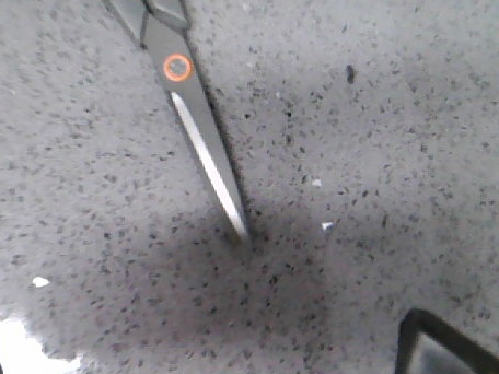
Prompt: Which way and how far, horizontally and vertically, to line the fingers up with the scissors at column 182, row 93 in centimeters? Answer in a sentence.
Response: Aiming the tool tip at the scissors at column 182, row 93 without moving forward requires 0.9 centimeters left and 3.7 centimeters up.

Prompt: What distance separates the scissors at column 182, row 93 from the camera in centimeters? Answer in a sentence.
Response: The z-distance from the camera to the scissors at column 182, row 93 is 20.8 centimeters.

